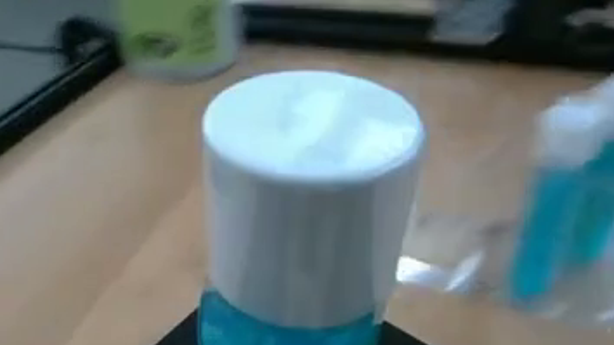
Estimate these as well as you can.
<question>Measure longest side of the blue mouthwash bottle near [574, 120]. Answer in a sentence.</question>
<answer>The maximum extent of the blue mouthwash bottle near [574, 120] is roughly 97 millimetres.</answer>
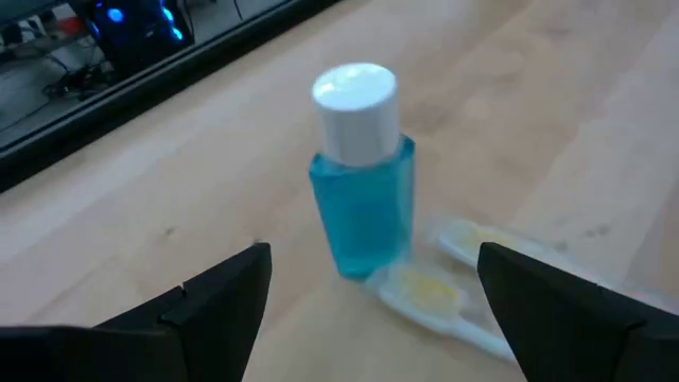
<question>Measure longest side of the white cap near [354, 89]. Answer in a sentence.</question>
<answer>The maximum extent of the white cap near [354, 89] is roughly 28 millimetres.</answer>
